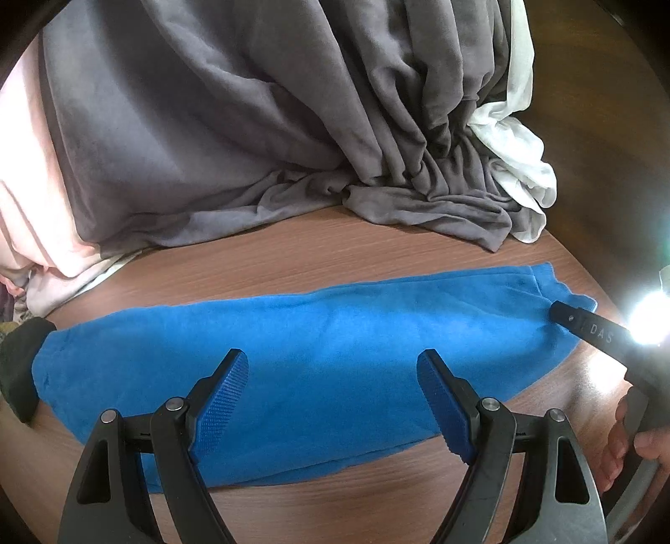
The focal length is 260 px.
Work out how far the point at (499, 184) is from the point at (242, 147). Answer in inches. 14.4 in
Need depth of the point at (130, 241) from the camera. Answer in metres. 0.369 m
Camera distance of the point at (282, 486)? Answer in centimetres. 13.3 cm
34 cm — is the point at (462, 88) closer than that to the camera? Yes
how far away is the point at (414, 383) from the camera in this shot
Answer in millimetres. 165 mm
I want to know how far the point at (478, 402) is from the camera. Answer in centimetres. 7.1 cm
